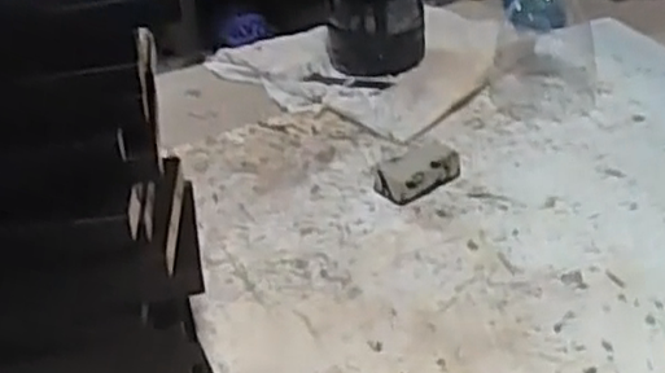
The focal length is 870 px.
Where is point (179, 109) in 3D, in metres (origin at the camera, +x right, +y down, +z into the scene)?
(-0.158, -0.081, 0.934)

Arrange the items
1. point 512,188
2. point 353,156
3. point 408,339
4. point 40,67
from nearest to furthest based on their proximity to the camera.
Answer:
point 40,67
point 408,339
point 512,188
point 353,156

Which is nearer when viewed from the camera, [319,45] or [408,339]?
[408,339]

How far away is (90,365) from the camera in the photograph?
495 millimetres

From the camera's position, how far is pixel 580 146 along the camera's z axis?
78.2cm

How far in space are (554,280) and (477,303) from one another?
63 mm

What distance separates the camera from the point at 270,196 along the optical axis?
2.521 ft

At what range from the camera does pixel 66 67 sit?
1.320 ft

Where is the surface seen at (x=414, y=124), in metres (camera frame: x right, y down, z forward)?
(0.082, -0.061, 0.856)

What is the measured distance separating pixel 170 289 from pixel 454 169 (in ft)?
1.105

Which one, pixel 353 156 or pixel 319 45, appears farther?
pixel 319 45

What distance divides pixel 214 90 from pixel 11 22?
584 millimetres

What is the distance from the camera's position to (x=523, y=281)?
0.641m

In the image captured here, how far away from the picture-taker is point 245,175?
2.638 ft

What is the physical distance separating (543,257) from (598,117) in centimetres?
22.5

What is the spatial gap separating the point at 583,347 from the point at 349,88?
0.420 meters

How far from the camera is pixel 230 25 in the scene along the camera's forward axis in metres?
1.833

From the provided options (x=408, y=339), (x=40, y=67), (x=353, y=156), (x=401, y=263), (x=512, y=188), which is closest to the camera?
(x=40, y=67)

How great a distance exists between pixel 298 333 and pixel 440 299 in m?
0.104

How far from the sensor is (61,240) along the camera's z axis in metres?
0.429

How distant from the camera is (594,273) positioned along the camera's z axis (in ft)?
2.086

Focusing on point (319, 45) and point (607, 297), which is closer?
point (607, 297)

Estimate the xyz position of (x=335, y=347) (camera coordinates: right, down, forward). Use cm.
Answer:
(0.3, 11.0, 59.9)
